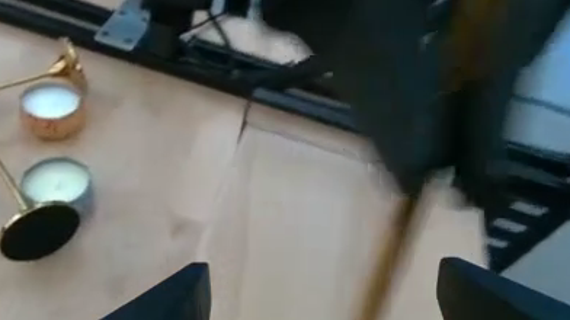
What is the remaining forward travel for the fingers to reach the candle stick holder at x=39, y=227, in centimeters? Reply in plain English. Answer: 25.8 cm from the fingertips.
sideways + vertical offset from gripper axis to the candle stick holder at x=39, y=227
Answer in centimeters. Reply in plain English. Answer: The sideways and vertical offset from the gripper's axis to the candle stick holder at x=39, y=227 is 20.9 cm left and 10.3 cm down.
